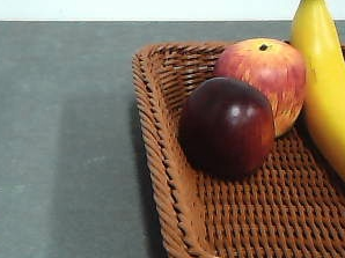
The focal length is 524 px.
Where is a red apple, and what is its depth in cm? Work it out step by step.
Pixel: (264, 78)
Edge pixels: (238, 42), (301, 109)
Size in pixels = sqrt((301 - 238)**2 + (109 - 42)**2) = 92 px
True size ~ 6.7 cm
Distance from the camera = focal length * true size / size in pixels = 524 * 6.7 / 92 = 38.2 cm
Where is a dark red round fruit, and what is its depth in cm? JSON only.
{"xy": [227, 126], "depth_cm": 33.2}
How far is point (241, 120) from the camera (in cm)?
33.0
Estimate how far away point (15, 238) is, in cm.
32.1
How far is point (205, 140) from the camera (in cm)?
34.2
